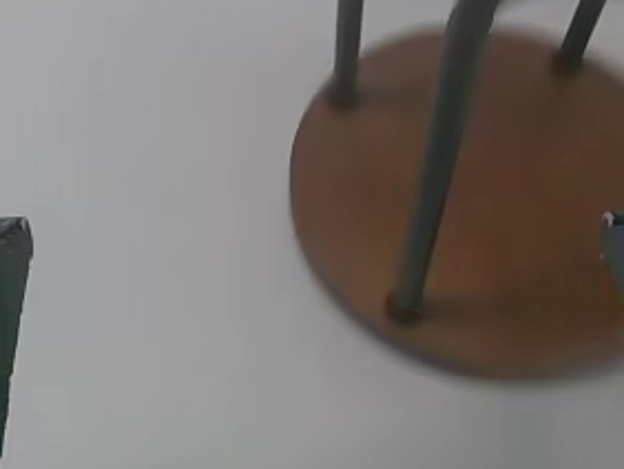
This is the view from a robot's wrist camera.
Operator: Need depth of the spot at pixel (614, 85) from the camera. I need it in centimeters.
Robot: 23.2
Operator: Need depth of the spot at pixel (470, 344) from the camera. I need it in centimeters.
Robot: 20.0
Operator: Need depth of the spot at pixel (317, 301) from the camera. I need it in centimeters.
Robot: 21.5
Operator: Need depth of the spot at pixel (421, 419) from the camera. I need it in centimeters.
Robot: 19.7
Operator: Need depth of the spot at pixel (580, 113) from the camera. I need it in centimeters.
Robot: 22.9
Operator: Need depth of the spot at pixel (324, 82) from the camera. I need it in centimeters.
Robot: 24.4
